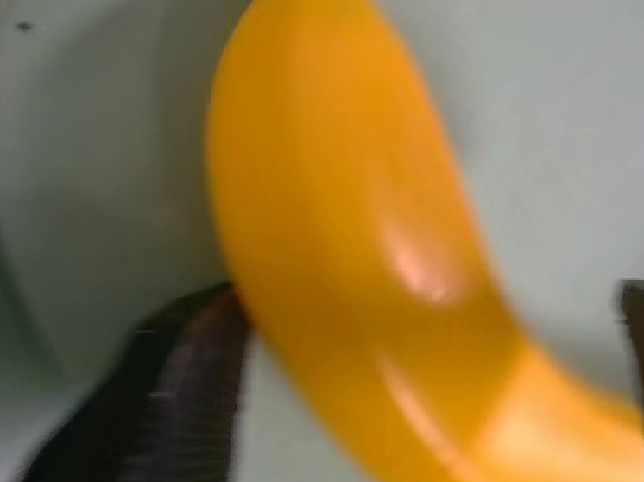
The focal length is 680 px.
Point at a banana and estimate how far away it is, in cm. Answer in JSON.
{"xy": [359, 263], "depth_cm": 8.5}
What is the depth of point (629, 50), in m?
0.141
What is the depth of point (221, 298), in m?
0.092
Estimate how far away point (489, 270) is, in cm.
10.0
